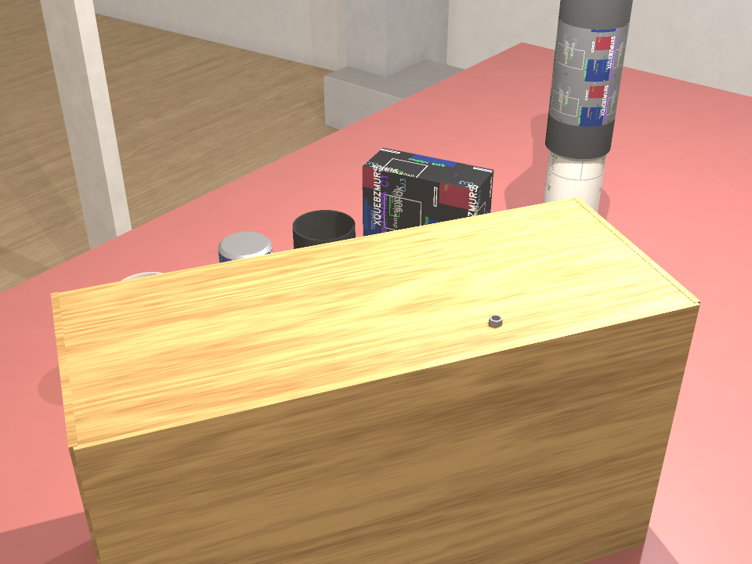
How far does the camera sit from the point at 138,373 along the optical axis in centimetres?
66.1

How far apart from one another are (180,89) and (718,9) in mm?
2156

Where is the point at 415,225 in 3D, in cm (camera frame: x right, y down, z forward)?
(4.9, -7.0, 112.8)

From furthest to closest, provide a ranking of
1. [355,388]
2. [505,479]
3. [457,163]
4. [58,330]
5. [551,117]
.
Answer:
[457,163]
[551,117]
[505,479]
[58,330]
[355,388]

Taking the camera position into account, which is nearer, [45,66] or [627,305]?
[627,305]

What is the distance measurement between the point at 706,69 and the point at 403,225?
2.40m

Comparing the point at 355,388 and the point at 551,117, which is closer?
the point at 355,388

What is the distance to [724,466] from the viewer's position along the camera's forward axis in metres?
0.97

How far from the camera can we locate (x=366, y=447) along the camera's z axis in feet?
2.25

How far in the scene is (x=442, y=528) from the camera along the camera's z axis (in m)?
0.77

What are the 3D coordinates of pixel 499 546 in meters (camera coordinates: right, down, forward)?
(0.109, 0.234, 0.808)

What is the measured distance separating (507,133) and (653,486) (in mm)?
977

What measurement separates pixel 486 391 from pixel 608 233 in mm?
221

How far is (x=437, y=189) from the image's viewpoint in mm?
1088

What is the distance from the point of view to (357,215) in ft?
4.72

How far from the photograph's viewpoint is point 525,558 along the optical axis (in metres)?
0.83

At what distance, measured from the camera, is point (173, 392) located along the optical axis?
0.64m

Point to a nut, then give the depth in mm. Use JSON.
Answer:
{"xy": [495, 320], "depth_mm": 706}
